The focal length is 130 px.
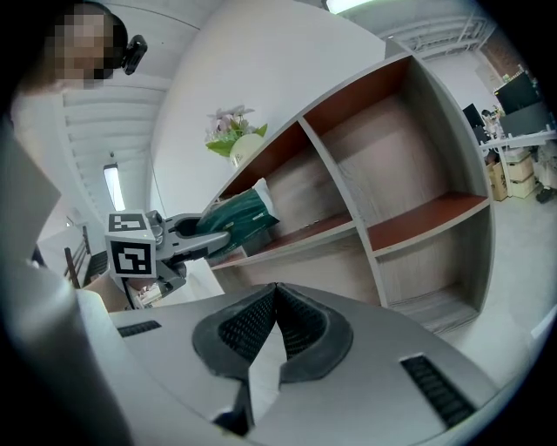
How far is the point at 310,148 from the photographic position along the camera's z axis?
32.5cm

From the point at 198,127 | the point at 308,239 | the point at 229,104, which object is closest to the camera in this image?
the point at 308,239

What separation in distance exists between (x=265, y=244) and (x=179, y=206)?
901mm

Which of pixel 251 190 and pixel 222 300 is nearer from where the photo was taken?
pixel 222 300

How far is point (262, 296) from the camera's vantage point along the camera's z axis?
0.081 meters

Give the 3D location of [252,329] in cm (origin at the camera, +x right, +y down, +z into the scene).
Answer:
(-1.6, 6.8, 6.8)

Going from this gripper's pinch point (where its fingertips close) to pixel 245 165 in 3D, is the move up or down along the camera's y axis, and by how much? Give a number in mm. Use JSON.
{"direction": "up", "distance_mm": 182}

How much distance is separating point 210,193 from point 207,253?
0.512 m

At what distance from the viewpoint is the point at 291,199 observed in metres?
0.397

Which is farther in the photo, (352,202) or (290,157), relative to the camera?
(290,157)

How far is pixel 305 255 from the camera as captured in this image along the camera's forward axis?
0.423 metres

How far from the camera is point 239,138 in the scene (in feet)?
0.999

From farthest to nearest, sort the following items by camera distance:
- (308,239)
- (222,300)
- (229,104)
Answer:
(229,104)
(308,239)
(222,300)

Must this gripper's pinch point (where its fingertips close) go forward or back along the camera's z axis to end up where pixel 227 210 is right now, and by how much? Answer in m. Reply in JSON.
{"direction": "forward", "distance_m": 0.110}

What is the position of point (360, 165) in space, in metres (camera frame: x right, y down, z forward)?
(0.197, -0.134, 0.273)

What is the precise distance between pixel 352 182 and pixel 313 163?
0.370 feet

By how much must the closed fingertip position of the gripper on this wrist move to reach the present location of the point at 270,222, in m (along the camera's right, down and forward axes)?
(-0.009, -0.050, 0.128)

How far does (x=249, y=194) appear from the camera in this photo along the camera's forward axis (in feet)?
0.748

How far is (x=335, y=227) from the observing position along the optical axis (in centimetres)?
22.5

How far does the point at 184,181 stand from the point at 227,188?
652 millimetres

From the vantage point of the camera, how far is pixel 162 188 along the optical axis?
110.5cm

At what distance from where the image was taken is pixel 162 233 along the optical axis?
0.170m

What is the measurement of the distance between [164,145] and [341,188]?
147.8 centimetres

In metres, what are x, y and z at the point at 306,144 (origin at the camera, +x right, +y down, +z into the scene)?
(0.073, -0.201, 0.313)

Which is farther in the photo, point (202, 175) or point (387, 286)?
point (202, 175)

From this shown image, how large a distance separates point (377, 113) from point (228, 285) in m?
0.826

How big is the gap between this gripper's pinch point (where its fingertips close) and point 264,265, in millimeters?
454
